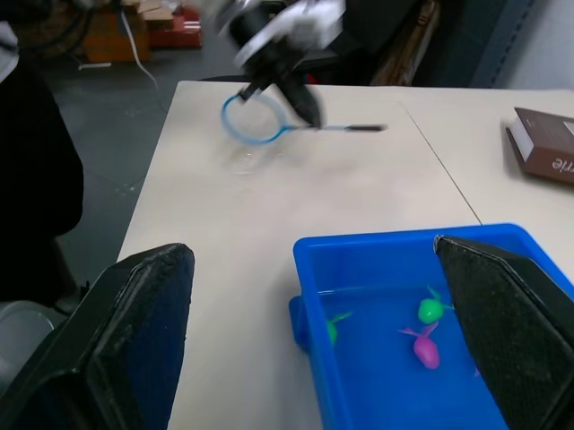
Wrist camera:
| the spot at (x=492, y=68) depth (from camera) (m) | 0.874 |
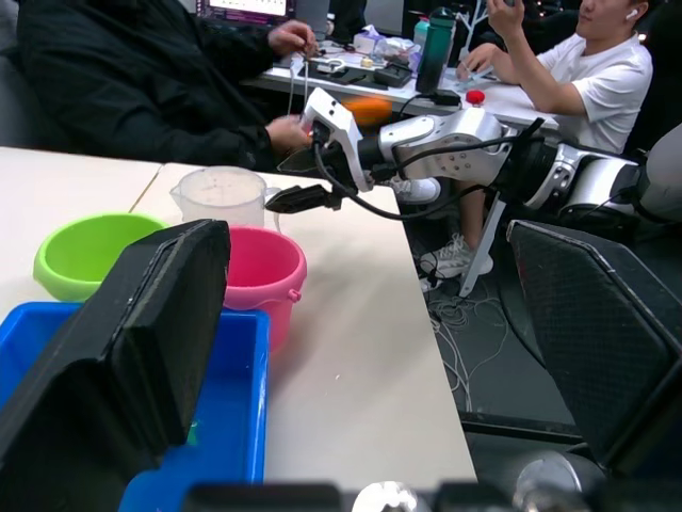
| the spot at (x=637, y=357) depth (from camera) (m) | 0.061 |
